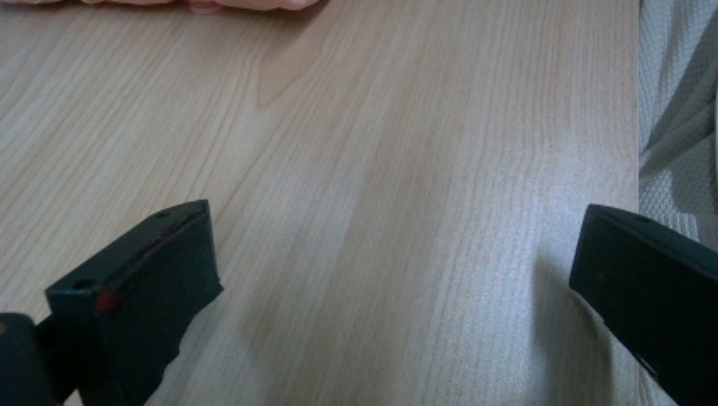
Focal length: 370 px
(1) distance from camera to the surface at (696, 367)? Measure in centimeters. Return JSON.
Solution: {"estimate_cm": 6.1}
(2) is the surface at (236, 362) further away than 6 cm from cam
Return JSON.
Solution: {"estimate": true}
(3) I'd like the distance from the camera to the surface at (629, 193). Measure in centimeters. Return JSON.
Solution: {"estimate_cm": 10.9}
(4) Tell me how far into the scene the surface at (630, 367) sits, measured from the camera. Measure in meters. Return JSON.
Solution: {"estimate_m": 0.088}
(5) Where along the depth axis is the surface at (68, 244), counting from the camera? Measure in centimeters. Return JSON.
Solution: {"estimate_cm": 12.1}
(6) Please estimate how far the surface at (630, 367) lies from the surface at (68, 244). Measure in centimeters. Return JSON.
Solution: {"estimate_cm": 16.8}
